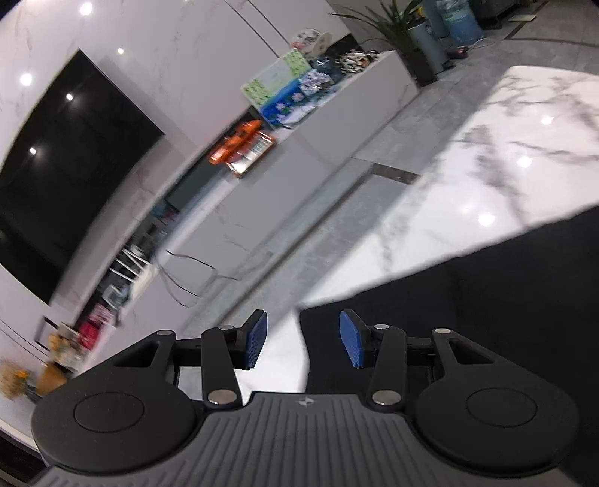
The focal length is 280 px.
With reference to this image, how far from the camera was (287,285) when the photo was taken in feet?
3.38

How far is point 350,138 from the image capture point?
4.080 ft

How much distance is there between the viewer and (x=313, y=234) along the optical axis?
44.09 inches

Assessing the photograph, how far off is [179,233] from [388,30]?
153.0 centimetres

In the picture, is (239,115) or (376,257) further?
(239,115)

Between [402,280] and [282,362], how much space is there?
0.466 feet

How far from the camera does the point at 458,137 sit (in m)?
0.30

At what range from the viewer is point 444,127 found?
3.219 ft

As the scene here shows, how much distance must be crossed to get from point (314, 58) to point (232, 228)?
951mm

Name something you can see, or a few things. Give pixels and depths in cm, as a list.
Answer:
- potted green plant (404, 26): 110.2 cm
- orange packet (239, 144): 114.6 cm
- large dark wall screen (71, 157): 90.8 cm
- glossy white marble-patterned counter (486, 142): 26.1 cm
- black fabric garment (467, 299): 18.6 cm
- long pale grey low cabinet (261, 195): 120.2 cm

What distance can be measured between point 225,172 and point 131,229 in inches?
22.98

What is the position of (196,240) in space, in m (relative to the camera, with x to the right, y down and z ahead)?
(-0.477, -0.044, 1.175)

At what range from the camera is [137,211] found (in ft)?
4.09

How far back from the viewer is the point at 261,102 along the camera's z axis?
122.7cm

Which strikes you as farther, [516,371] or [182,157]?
[182,157]

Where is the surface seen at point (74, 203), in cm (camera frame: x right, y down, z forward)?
(-110.8, -22.4, 99.9)

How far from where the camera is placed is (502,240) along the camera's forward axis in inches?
7.56

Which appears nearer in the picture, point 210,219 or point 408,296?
point 408,296
